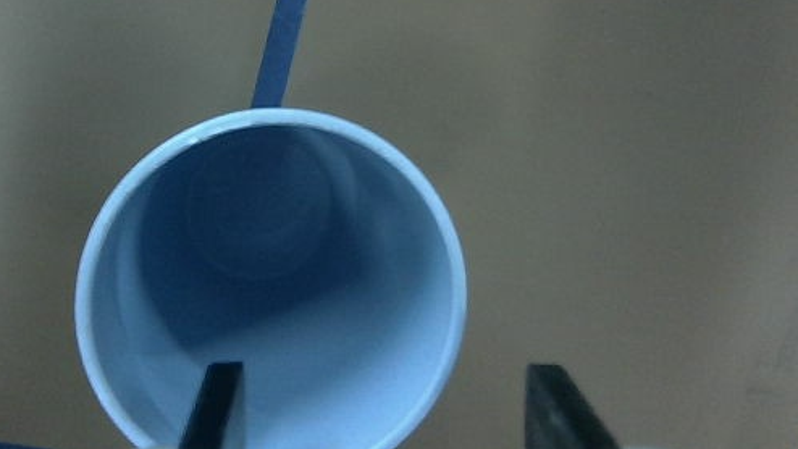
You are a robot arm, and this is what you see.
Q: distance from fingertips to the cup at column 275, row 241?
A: 104 millimetres
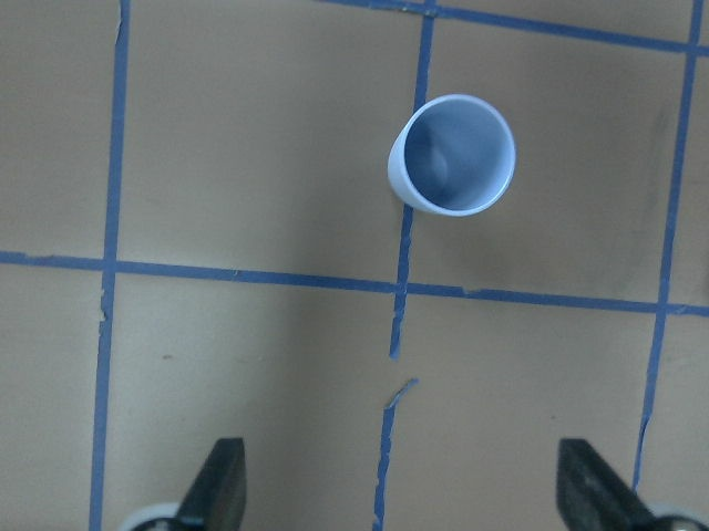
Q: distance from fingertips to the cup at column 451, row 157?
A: 315 millimetres
